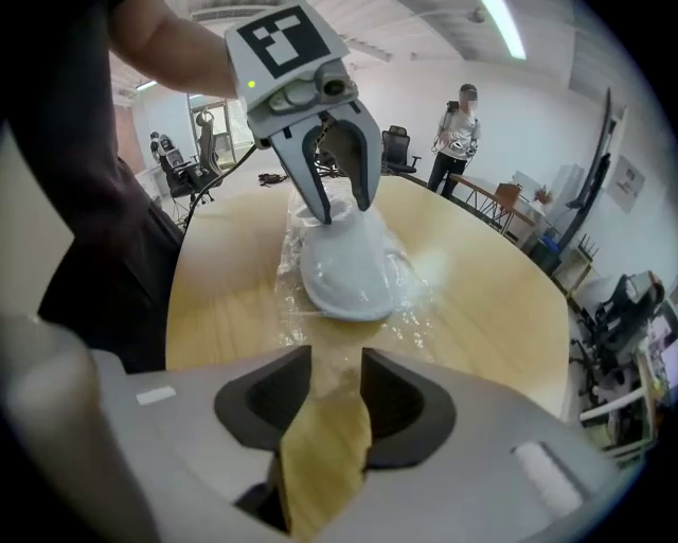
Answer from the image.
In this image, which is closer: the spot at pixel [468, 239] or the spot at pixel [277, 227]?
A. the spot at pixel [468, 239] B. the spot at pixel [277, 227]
B
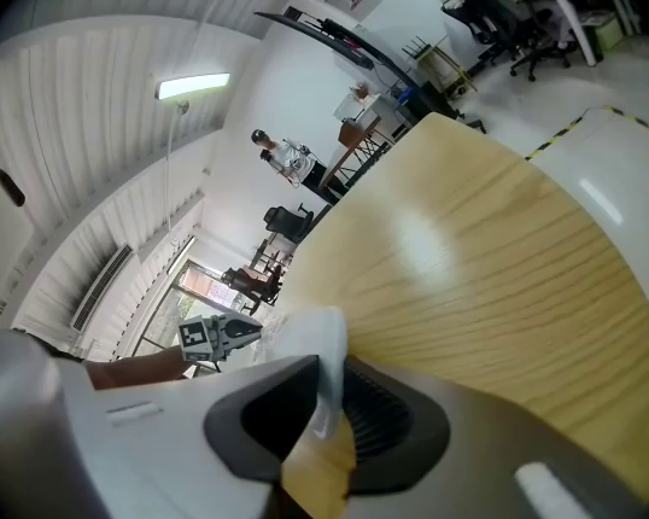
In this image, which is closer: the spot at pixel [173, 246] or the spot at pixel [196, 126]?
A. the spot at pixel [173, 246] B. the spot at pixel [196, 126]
B
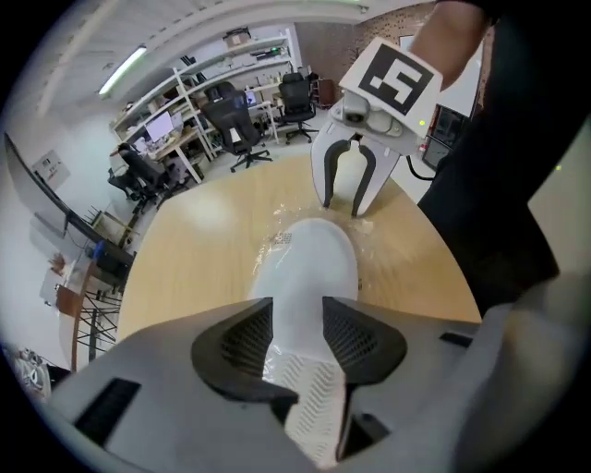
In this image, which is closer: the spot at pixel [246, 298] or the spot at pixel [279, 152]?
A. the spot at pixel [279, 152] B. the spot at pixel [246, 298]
B
